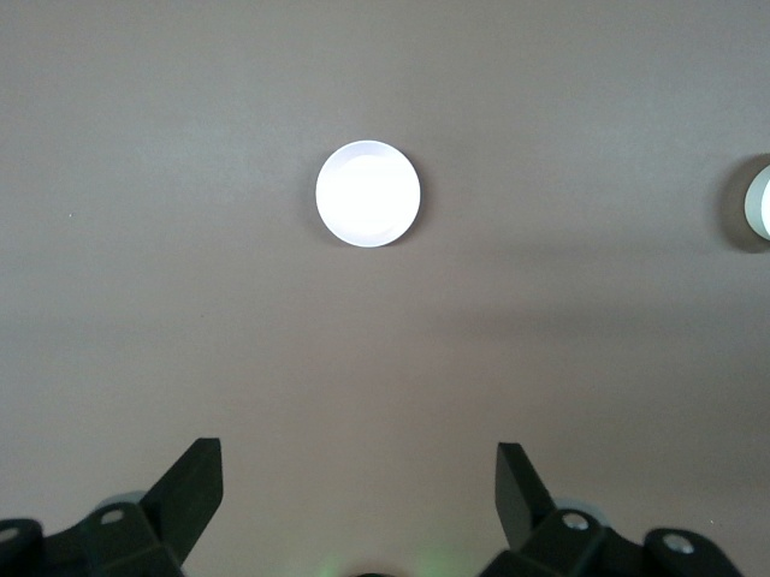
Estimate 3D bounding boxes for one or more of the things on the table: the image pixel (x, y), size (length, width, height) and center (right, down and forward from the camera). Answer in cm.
1. white round plate: [368, 191], [12.1, 12.0, 2.5], [-2.0, -11.3, 56.6] cm

